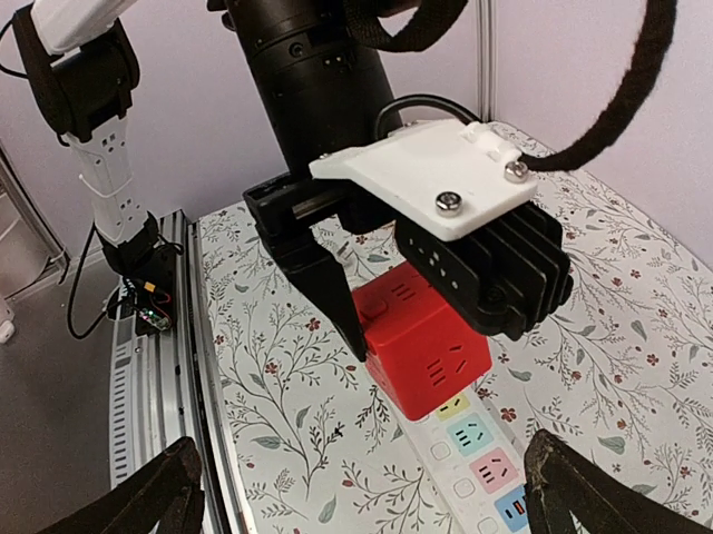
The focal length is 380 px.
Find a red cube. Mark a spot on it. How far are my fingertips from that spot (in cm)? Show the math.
Where the fingertips would meet: at (362, 460), depth ≈ 9.3 cm
Red cube: at (427, 355), depth ≈ 17.8 cm
Ahead = object depth - fingertip depth = 17.8 - 9.3 = 8.5 cm
Right of the fingertips ≈ 3.2 cm
Down from the fingertips ≈ -0.9 cm
Total distance = sqrt(ahead^2 + right^2 + down^2) = sqrt(8.5^2 + 3.2^2 + (-0.9)^2) = 9.1 cm
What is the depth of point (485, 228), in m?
0.092
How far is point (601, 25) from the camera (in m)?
0.442
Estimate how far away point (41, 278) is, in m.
0.641
